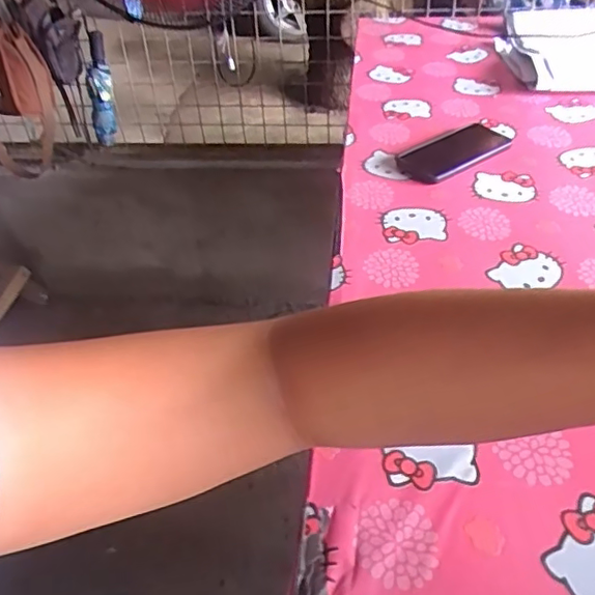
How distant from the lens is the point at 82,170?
5.389 ft

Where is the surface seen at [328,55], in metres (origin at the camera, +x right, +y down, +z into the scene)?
(0.073, -0.580, 1.428)

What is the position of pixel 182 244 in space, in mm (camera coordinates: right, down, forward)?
(-336, -157, 1751)

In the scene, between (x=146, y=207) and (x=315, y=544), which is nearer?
(x=315, y=544)

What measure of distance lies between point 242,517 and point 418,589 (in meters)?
0.904

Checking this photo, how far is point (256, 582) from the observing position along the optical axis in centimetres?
121.6

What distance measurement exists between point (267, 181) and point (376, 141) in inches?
30.30

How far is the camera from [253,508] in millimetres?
1264

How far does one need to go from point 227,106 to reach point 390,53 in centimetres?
52.4

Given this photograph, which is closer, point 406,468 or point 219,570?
point 406,468

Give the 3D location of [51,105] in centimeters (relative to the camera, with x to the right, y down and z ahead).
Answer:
(-58.0, -45.3, 140.4)

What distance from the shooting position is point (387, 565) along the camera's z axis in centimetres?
43.0

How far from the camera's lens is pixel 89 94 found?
1.464 metres

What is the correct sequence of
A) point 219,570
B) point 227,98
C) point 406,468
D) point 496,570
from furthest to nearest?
1. point 227,98
2. point 219,570
3. point 406,468
4. point 496,570

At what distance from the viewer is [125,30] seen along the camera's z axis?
1399 millimetres

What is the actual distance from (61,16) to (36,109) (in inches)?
8.58

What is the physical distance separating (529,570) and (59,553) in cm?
109.6

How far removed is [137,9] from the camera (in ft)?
3.865

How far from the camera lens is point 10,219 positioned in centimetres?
169.9

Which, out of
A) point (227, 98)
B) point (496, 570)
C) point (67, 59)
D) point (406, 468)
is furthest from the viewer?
point (227, 98)

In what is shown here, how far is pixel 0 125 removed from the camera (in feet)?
5.497

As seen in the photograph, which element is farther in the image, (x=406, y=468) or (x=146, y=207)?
(x=146, y=207)

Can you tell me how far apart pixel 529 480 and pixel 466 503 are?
0.057 m
